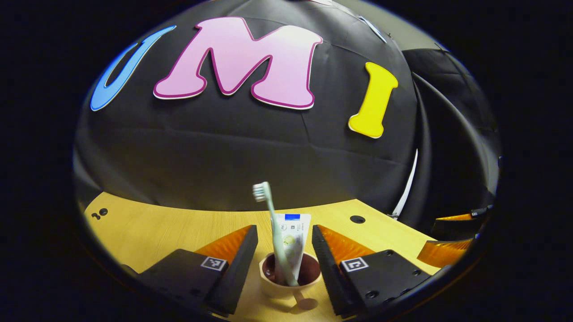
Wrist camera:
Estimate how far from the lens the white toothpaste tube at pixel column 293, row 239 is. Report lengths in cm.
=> 14.4 cm.
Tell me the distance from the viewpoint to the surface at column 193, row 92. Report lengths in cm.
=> 20.9 cm.
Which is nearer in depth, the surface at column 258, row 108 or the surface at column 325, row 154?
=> The surface at column 258, row 108.
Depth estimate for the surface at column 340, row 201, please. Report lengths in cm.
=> 49.8 cm.
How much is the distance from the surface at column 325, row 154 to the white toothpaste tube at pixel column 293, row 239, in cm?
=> 28.5 cm.
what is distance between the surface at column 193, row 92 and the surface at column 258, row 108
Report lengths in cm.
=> 14.8 cm.
